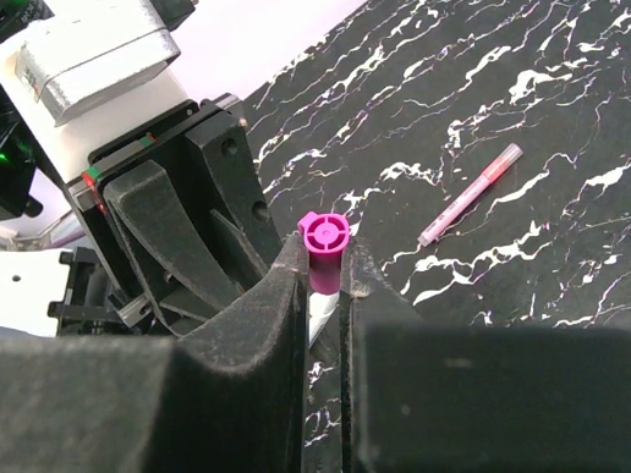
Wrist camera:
If a spotlight crossed the photo starting at the left edge, would it light the pink pen near (514, 152) after or before lighting the centre?
after
Sorting the magenta cap near (323, 227) and the pink pen near (514, 152) by pixel x in descending order, which comes first, the magenta cap near (323, 227) or the pink pen near (514, 152)?
the pink pen
If someone denied that the pink pen near (514, 152) is nearer the camera than the magenta cap near (323, 227), would they be right or wrong?
right
If a scanner read this picture from top to bottom, which of the pink pen near (514, 152) or the magenta cap near (323, 227) would get scanned first?
the pink pen
Turn the image a quarter turn anticlockwise: which of the pink pen near (514, 152) or the magenta cap near (323, 227) is then nearer the right-hand edge?
the magenta cap
